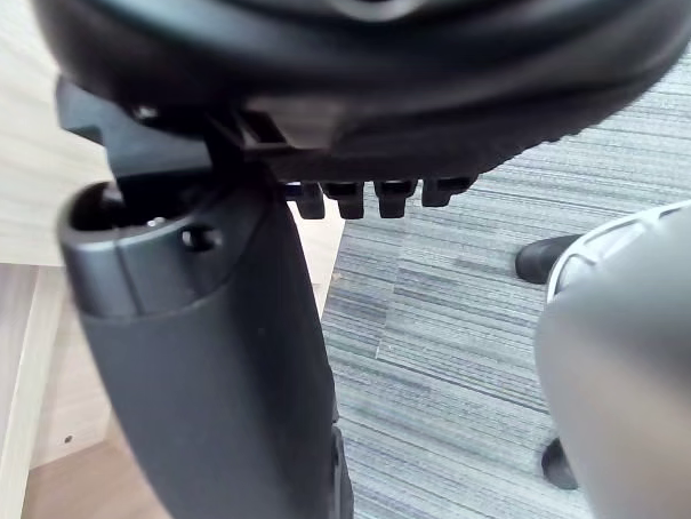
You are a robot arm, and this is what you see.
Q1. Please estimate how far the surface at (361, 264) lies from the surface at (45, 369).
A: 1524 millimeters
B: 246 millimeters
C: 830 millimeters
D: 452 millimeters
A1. D

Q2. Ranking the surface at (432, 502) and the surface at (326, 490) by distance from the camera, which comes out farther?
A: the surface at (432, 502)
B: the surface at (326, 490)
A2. A

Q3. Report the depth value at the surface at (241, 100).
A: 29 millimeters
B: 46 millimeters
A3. B

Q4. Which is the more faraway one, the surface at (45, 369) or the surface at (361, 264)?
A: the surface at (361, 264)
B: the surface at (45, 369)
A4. A

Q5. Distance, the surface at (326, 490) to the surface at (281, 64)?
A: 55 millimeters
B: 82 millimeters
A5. B

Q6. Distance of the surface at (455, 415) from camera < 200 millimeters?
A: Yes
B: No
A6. B

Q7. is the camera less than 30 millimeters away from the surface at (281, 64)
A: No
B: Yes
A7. A

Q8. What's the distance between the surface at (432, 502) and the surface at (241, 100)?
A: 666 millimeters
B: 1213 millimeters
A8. A

